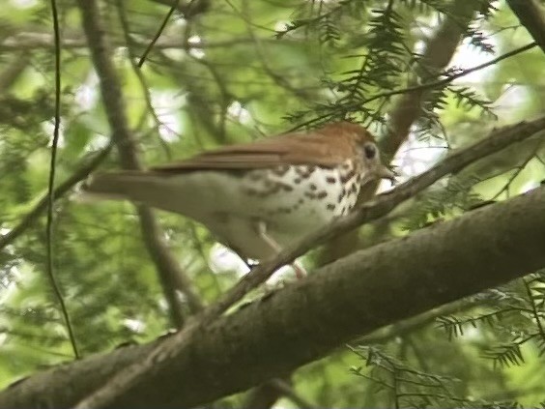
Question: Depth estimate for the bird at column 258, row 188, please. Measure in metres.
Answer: 1.03 metres

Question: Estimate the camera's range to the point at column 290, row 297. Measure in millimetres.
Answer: 827 millimetres

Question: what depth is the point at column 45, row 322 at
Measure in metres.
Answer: 1.09 metres

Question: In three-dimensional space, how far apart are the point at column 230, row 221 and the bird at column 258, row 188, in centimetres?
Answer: 3 centimetres

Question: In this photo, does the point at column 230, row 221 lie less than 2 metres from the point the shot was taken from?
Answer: Yes

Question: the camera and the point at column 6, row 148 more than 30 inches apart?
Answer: Yes

